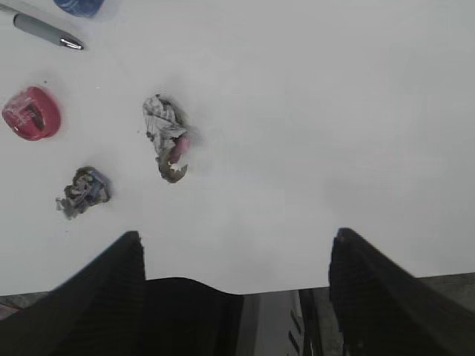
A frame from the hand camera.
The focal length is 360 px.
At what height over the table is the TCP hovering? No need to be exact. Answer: 7 inches
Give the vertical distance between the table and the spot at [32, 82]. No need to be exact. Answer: 0 inches
